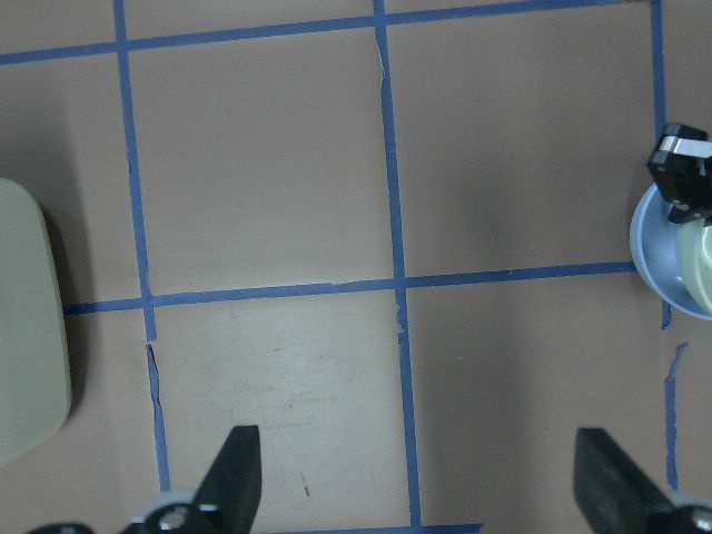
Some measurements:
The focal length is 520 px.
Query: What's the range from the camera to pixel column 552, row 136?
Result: I'd say 46.0 centimeters.
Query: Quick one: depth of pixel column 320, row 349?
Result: Its depth is about 48.3 centimeters.
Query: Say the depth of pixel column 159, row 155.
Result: It's 48.0 centimeters away.
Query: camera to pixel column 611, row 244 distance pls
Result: That's 46.4 centimeters.
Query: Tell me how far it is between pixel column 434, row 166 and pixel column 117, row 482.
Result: Around 43.1 centimeters, point to point.
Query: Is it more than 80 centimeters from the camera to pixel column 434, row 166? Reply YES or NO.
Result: NO
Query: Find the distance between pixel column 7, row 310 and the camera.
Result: Depth: 41.7 centimeters.
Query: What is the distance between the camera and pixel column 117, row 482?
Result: 50.5 centimeters, roughly.
